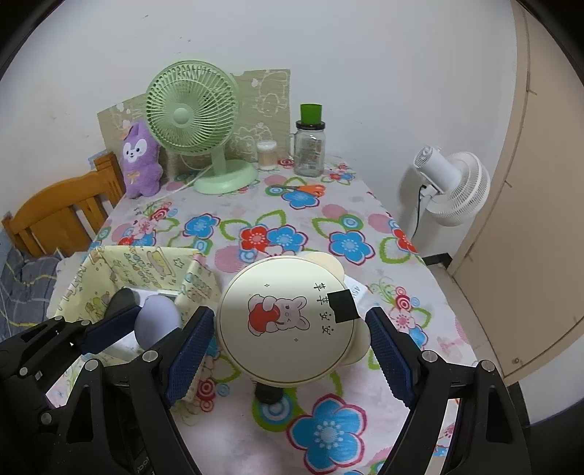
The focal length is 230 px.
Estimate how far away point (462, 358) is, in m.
0.22
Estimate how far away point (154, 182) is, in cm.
51.9
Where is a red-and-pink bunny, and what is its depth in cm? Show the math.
Position in the image: (288, 322)
Opposite edges: (249, 315), (301, 315)
Size in pixels = 301 - 249 = 52 px
Actual size: about 2.7 cm
Distance = focal length * actual size / size in pixels = 230 * 2.7 / 52 = 11.9 cm
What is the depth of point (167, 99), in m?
0.31
